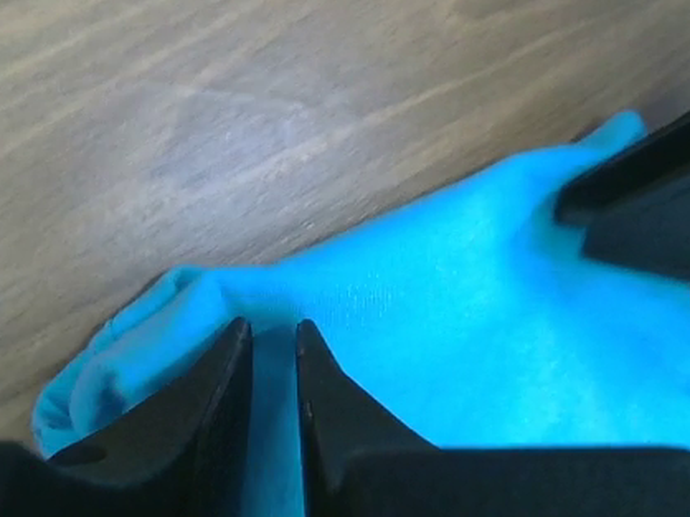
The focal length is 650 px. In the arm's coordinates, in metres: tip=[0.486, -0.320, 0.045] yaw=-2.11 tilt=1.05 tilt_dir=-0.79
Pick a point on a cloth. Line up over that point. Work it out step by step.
Cloth: at (534, 344)
Going straight down, the gripper lands at: (267, 333)
Offset right in the picture ≈ 0.078 m
Offset up in the picture ≈ -0.004 m
Picture right, in the arm's axes = (cos(yaw), sin(yaw)) = (cos(-2.11), sin(-2.11)) = (-0.513, -0.858)
Picture up, in the arm's axes = (-sin(yaw), cos(yaw)) = (0.858, -0.513)
Move = offset right · picture right + offset up · picture up = 0.078 · (-0.513, -0.858) + (-0.004) · (0.858, -0.513) = (-0.043, -0.065) m
Target = tip + move = (0.486, -0.320) + (-0.043, -0.065) = (0.443, -0.385) m
Length of the move = √((-0.043)² + (-0.065)²) = 0.078 m
Lined up before moving (within 0.02 m)? 0.078 ≥ 0.02, so no
